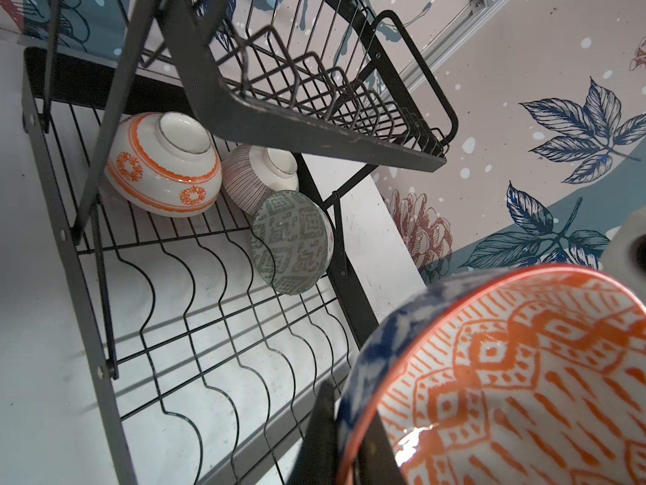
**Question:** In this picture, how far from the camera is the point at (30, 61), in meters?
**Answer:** 0.228

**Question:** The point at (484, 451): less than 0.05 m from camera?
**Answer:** No.

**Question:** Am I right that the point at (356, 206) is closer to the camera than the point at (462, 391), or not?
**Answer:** No.

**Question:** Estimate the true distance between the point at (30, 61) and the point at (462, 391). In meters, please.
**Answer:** 0.365

